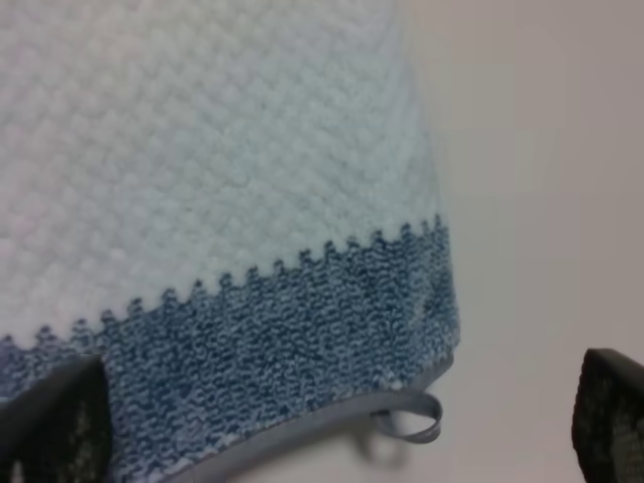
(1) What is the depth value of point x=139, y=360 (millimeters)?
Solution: 161
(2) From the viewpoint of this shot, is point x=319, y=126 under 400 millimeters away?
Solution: yes
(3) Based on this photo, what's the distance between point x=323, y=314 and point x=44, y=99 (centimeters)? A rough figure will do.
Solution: 9
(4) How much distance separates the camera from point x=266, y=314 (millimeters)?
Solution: 174
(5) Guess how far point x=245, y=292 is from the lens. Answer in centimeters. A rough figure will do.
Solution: 17
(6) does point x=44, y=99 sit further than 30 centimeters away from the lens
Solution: no
